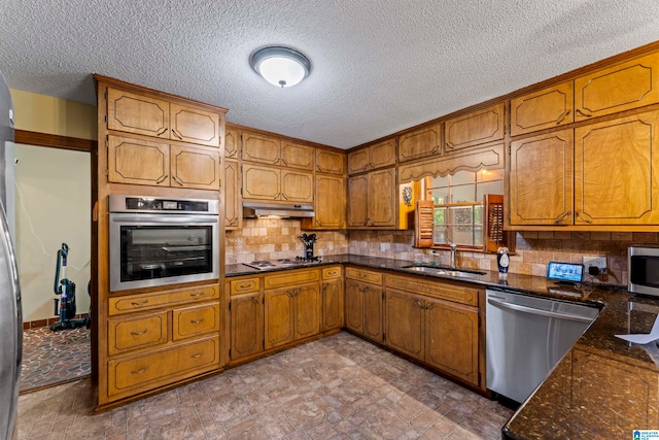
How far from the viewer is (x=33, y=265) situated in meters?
4.07

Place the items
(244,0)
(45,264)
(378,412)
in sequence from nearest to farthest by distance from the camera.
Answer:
(244,0)
(378,412)
(45,264)

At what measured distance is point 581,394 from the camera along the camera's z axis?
79 centimetres

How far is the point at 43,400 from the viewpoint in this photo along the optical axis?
232 cm

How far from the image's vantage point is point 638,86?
6.13ft

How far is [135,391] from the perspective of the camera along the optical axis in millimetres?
2305

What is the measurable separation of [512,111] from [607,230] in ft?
3.80

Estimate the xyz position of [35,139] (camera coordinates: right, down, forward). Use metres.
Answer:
(-2.43, -0.66, 2.38)

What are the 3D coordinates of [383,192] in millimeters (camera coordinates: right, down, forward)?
(686, -353, 3664)

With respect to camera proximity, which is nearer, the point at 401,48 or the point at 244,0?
the point at 244,0

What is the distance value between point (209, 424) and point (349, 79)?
2728 millimetres

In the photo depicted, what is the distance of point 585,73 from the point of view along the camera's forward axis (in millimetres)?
2074

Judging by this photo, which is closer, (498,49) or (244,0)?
(244,0)

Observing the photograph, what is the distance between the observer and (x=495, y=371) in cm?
227

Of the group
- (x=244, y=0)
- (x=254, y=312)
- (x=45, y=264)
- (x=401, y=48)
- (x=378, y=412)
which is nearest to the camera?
(x=244, y=0)

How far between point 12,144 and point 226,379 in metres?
2.44

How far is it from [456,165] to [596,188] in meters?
1.09

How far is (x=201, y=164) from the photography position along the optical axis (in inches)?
104

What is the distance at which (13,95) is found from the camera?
2316 mm

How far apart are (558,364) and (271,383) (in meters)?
2.28

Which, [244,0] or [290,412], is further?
[290,412]

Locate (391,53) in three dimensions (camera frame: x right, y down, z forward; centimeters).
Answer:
(41, -109, 188)

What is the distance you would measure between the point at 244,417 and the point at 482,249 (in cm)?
265
